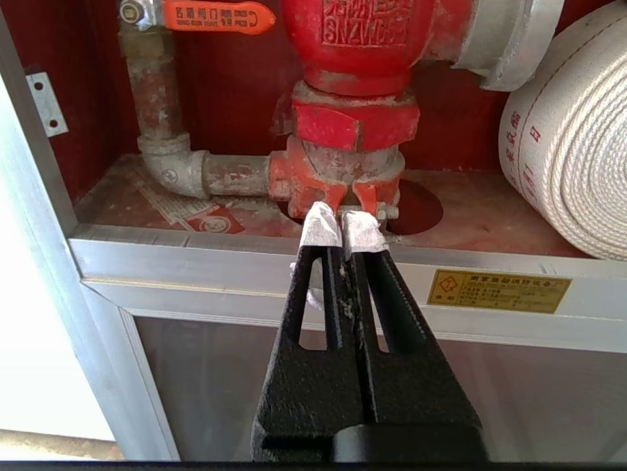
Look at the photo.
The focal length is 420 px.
As the crow flies, the rolled white hose near (623, 138) to point (600, 419) is 27 centimetres.
The Euclidean distance from the open fire hydrant cabinet near (250, 269) to the red valve near (358, 40) measures 17 centimetres.
The z-distance from the camera to the open fire hydrant cabinet near (250, 269) is 30 centimetres.
Of the two, the red valve near (358, 40) and point (470, 201), the one nearest the camera is the red valve near (358, 40).
The range from the camera to point (67, 247) is 30 centimetres.
Between point (406, 146) and point (546, 127), the more distant from the lens is point (406, 146).
Comparing the rolled white hose near (623, 138) with point (435, 218), the nearer to the camera is the rolled white hose near (623, 138).
